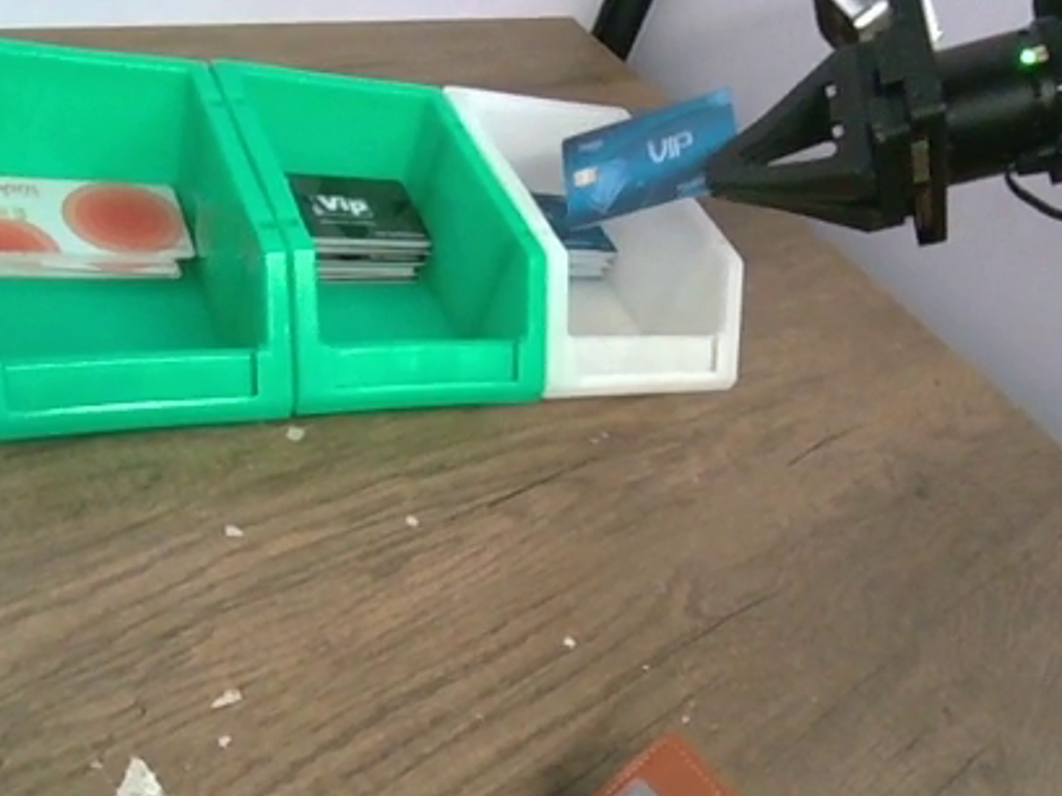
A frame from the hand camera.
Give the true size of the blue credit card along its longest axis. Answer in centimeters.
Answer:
8.2
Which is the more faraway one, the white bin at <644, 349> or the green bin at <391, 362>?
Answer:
white bin
